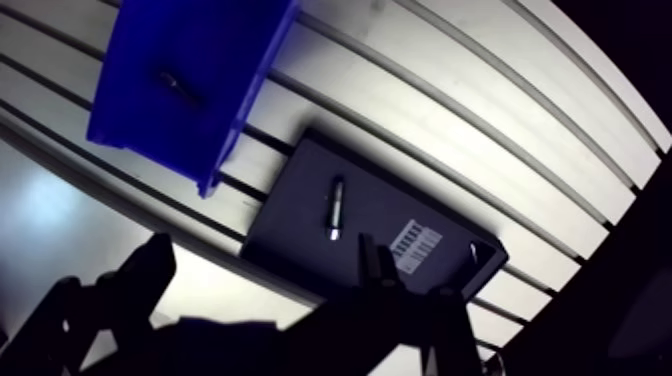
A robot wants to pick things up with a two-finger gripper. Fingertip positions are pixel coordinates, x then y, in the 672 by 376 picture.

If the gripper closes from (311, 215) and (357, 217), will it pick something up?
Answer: Yes

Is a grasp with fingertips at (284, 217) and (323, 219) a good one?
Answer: No

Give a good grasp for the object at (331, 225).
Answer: [[315, 206], [354, 209]]

